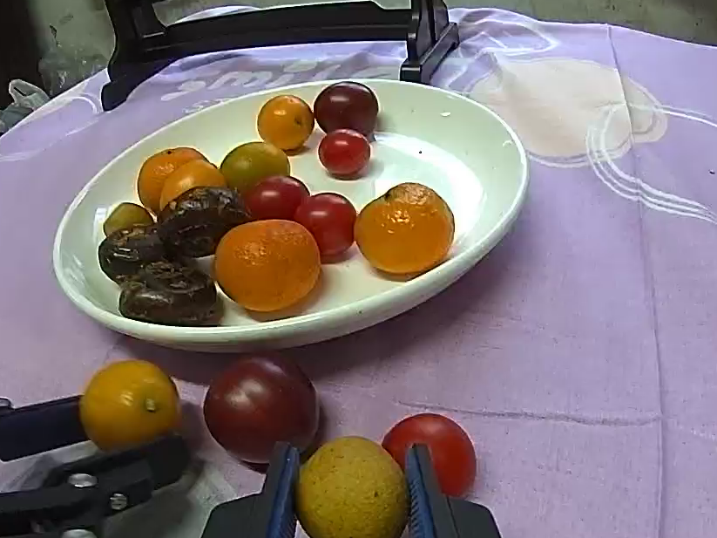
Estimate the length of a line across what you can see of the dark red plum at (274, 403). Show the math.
Physical size ~ 3.9 cm
Opposite edges: (210, 432), (313, 386)
Size in the image = sqrt((313 - 210)**2 + (432 - 386)**2) = 113 px
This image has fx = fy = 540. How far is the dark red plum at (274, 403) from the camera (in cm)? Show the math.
Distance = focal length * physical size / size in the image = 540 * 3.9 / 113 = 18.6 cm
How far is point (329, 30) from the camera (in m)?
0.456
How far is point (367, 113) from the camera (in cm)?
32.6
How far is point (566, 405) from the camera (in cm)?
18.9
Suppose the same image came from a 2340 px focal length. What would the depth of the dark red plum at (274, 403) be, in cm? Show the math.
Distance = focal length * physical size / size in the image = 2340 * 3.9 / 113 = 80.8 cm
